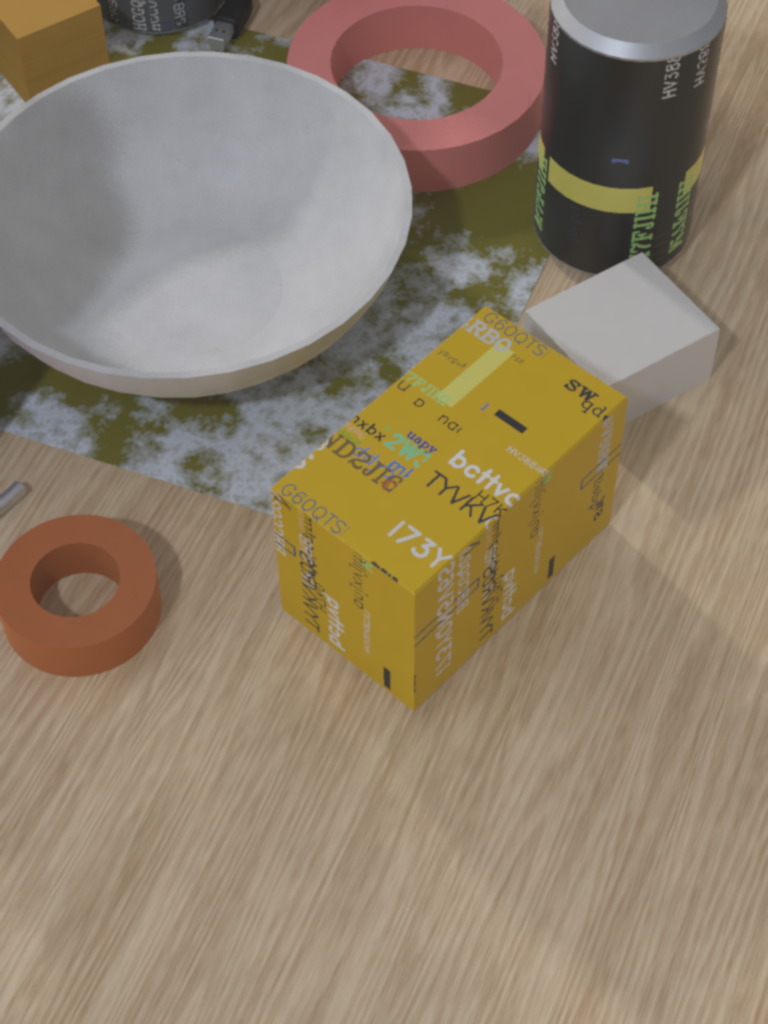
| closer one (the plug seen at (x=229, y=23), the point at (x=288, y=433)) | point at (x=288, y=433) |
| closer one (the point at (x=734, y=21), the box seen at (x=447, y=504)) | box seen at (x=447, y=504) |
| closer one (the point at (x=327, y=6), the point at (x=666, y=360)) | point at (x=666, y=360) |
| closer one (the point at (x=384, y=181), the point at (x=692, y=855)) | point at (x=692, y=855) |
